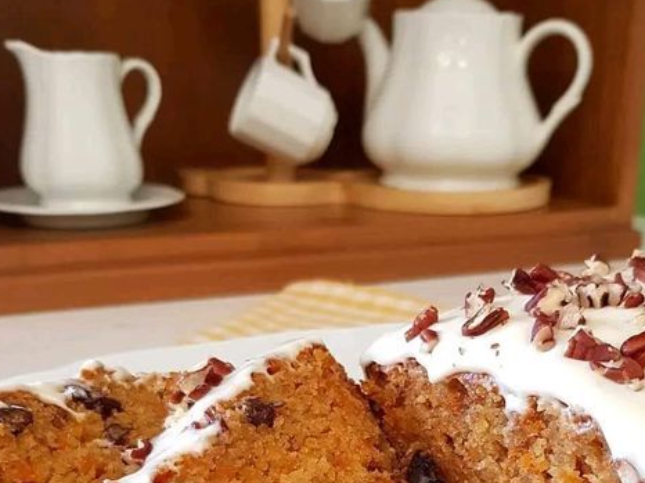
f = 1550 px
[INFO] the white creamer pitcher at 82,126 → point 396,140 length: 0.3 m
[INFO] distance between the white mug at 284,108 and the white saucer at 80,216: 0.2 m
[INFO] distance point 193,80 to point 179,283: 0.3 m
